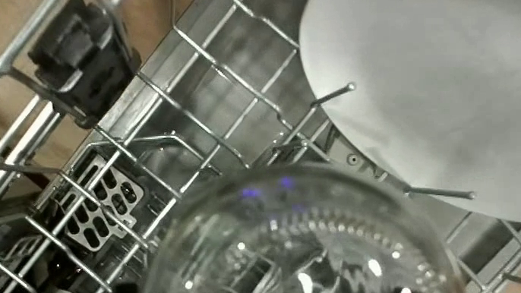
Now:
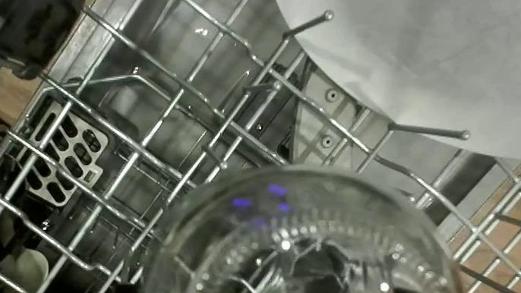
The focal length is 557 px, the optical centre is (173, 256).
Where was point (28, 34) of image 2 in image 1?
[92, 90]
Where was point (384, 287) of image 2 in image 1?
moved
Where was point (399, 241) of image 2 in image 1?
moved
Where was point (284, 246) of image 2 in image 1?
moved
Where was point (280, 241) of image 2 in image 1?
moved
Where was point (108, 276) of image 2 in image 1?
out of view
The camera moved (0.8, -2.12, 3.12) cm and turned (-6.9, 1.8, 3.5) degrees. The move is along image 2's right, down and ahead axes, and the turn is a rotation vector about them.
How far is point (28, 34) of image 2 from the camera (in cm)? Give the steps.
In image 1: (92, 90)
Lens distortion: small
With the camera's turn undone = (92, 90) rotated by (6.9, -1.8, -3.5) degrees = (57, 19)
Disparity in x = 57 - 28 = 29 px
Pixels from centre = 57 - 173 = -116 px
Depth = (focal length · move right - pixels from centre · move ahead) / disparity = (557 · 0.8 - (-116) · 3.12) / 29 = (445.6 - (-361.92)) / 29 = 807.52 / 29 = 27.8 cm
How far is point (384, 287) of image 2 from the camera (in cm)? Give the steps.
In image 1: it moved, so can't triangulate
Depth ≈ 13.7 cm
